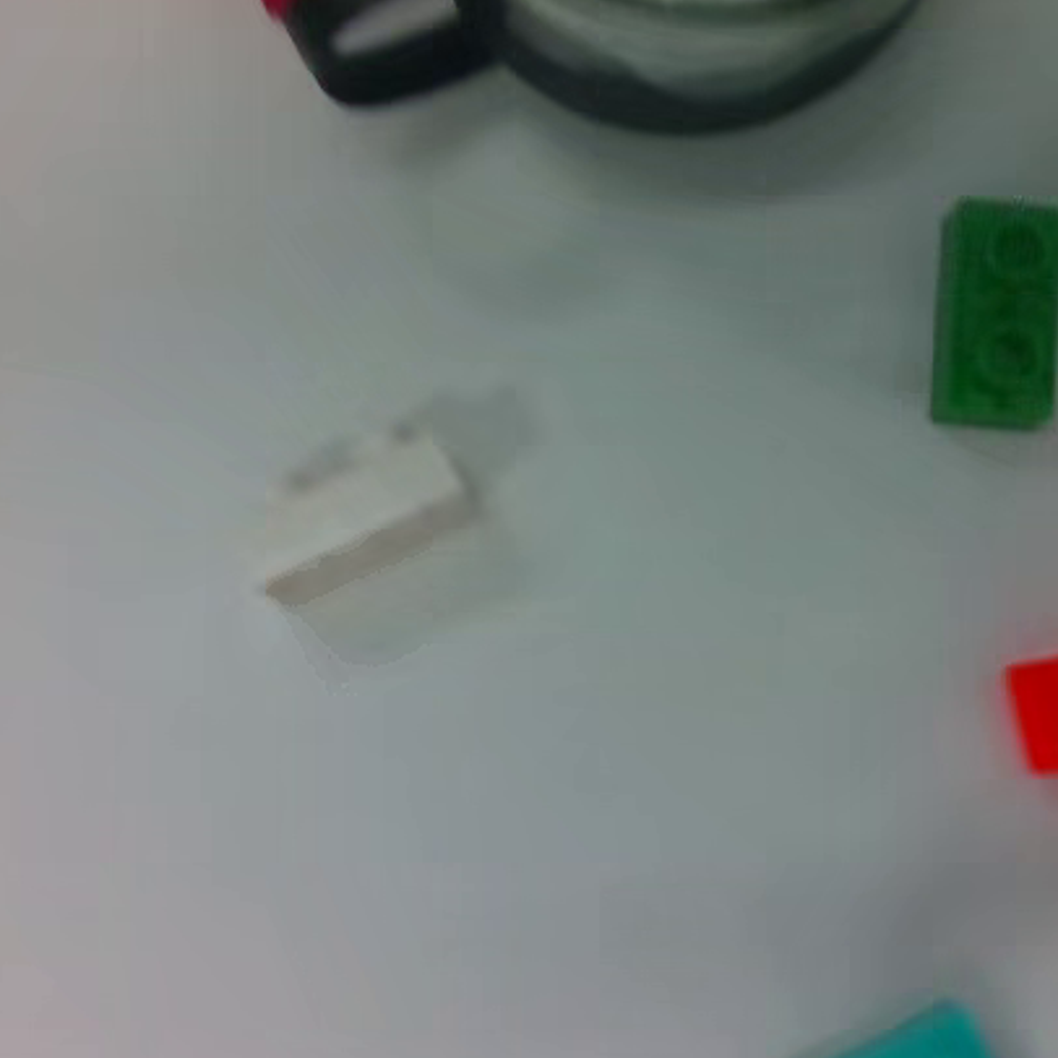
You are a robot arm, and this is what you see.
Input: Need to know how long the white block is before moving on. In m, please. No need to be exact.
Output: approximately 0.03 m
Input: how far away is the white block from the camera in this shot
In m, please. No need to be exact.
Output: approximately 0.22 m
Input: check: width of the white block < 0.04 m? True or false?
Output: true
